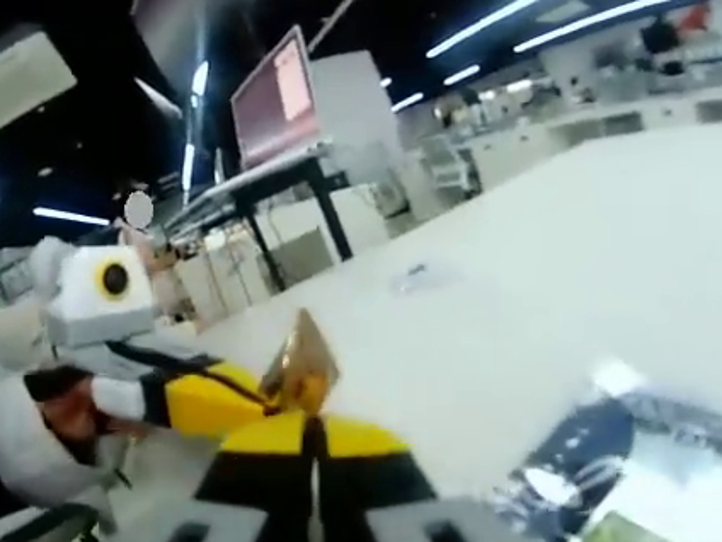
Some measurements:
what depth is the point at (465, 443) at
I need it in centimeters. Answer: 14.4 cm
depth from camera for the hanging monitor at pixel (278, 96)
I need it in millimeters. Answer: 650 mm
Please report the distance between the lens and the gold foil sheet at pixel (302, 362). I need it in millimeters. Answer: 148 mm
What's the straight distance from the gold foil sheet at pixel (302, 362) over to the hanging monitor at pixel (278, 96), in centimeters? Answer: 65.2 cm
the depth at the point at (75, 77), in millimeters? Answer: 1950 mm
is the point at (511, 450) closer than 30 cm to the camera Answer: yep
